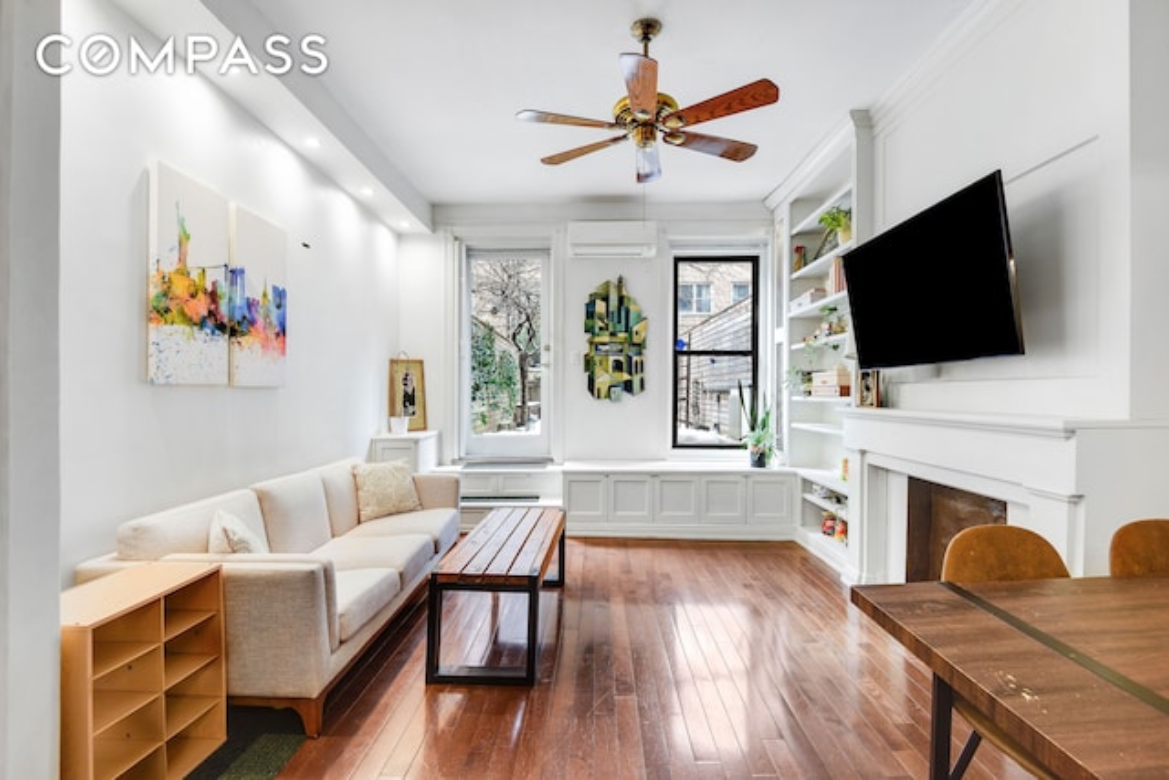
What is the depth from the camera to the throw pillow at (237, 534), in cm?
226.8
